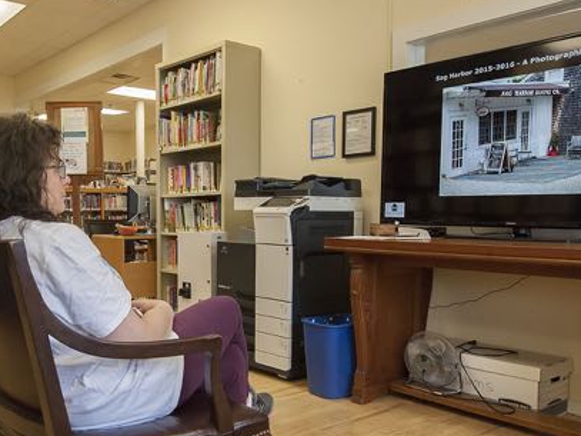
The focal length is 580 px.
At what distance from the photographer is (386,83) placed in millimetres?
3313

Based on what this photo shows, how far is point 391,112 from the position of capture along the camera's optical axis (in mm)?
3279

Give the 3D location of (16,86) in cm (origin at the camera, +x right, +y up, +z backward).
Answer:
(-386, 186, -780)

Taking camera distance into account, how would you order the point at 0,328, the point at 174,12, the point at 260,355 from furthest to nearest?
the point at 174,12, the point at 260,355, the point at 0,328

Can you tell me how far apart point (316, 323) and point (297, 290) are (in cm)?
23

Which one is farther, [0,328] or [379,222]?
[379,222]

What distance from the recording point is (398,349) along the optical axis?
3.21m

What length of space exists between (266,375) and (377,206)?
3.98 feet

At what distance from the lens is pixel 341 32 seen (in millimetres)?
3816

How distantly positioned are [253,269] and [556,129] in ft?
5.50

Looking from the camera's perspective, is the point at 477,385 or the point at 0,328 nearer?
the point at 0,328

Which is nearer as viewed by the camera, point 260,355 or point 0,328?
point 0,328

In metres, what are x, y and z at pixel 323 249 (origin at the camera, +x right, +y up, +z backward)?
(0.17, -0.19, -3.38)

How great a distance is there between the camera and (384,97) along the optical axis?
3329mm

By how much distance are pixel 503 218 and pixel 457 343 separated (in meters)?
0.77

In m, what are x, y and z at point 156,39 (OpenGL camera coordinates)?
(-1.23, 1.61, -5.23)

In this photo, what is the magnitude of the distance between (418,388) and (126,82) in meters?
5.70

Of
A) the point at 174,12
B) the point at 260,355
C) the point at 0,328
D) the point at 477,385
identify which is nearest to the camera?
the point at 0,328

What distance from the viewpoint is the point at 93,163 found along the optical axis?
160 inches

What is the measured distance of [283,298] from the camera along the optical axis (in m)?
3.26

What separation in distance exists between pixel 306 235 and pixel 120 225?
2.68 m

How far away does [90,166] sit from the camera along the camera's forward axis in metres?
4.03

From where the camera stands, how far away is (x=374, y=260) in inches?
118
